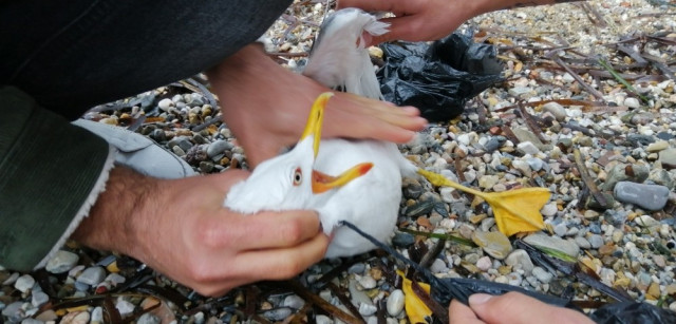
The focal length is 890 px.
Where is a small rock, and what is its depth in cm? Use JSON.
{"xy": [554, 244], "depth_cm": 78.9}
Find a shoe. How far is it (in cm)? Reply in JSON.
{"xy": [139, 151], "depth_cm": 84.0}
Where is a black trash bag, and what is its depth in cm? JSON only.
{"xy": [437, 74], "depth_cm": 96.8}
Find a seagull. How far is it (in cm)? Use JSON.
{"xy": [334, 156], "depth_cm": 73.0}
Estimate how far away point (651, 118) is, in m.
0.991
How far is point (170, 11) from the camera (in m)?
0.722
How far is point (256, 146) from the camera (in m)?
0.771
